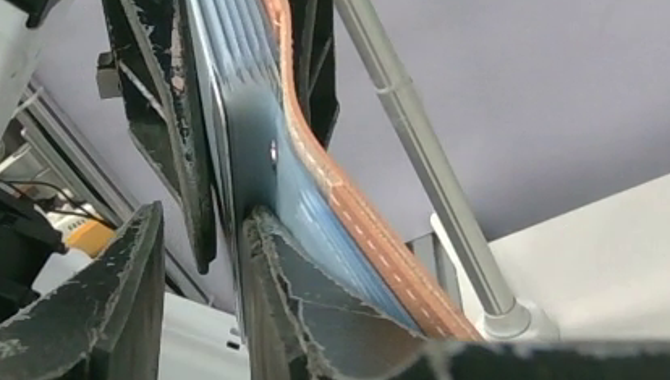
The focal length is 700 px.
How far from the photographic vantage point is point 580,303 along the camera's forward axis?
60.9cm

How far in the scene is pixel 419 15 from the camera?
63.8 cm

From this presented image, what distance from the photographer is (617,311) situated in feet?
1.918

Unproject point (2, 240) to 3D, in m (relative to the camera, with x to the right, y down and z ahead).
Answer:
(-0.207, 0.032, 0.411)

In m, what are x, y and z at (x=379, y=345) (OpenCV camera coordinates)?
(0.004, 0.017, 0.079)

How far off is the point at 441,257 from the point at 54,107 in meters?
0.428

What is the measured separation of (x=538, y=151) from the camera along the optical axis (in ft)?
2.321

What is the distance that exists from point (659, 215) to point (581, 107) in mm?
114

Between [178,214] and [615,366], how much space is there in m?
0.753

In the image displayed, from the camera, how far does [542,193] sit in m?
0.732

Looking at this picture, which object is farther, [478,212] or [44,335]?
[478,212]

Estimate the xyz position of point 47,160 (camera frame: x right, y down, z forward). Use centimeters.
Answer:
(-30.8, -3.0, 71.2)

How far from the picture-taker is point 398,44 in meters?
0.654

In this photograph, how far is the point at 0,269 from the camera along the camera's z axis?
403 millimetres

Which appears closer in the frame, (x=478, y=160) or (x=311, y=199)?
(x=311, y=199)

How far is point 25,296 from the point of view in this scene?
15.65 inches

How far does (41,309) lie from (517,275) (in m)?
0.615

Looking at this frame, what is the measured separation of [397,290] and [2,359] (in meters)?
0.064

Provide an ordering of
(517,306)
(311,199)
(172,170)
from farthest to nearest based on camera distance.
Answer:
(517,306) → (172,170) → (311,199)

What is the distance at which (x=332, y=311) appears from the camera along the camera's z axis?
3.56 inches

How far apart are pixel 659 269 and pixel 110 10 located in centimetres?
52.1

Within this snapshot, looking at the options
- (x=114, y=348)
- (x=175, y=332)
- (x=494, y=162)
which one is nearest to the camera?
(x=114, y=348)

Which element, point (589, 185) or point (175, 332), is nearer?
point (175, 332)
